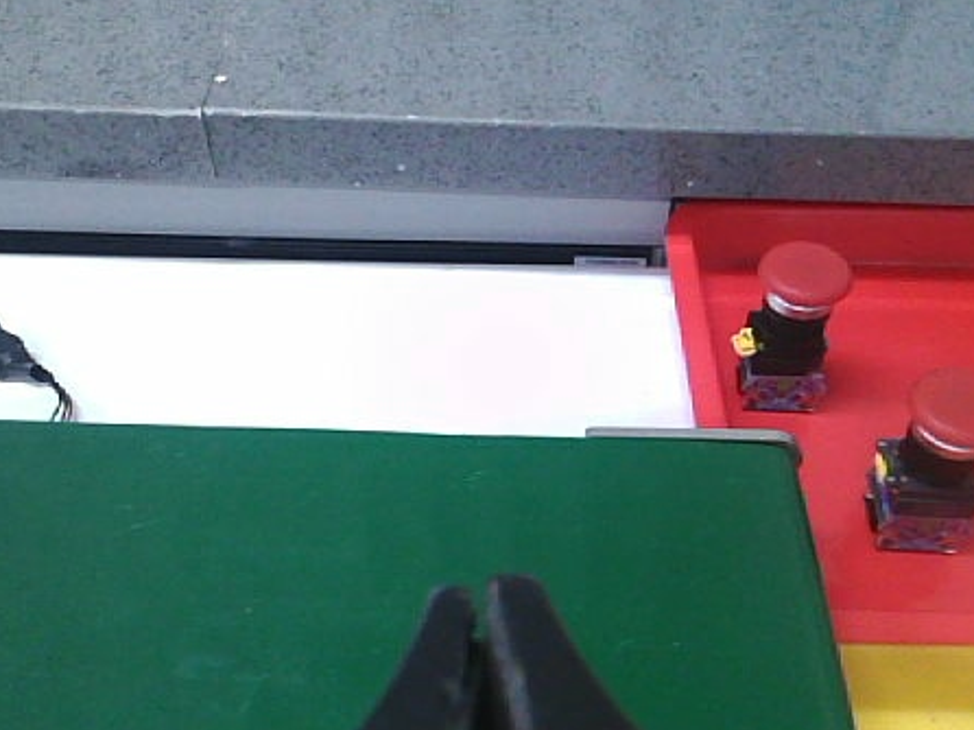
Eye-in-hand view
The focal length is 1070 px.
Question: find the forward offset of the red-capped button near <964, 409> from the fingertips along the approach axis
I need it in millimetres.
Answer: 264

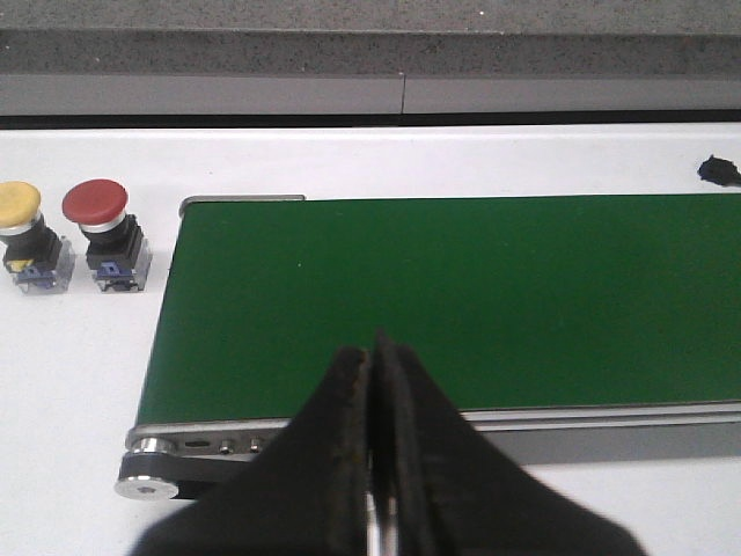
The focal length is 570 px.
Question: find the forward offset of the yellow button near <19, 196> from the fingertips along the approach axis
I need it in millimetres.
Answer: 250

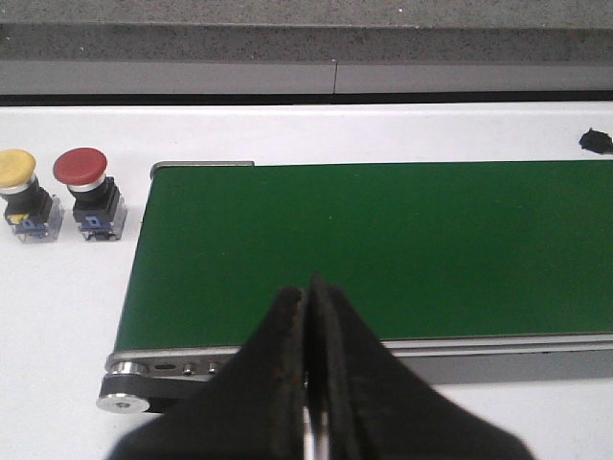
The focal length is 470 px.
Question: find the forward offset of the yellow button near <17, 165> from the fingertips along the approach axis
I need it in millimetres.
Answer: 247

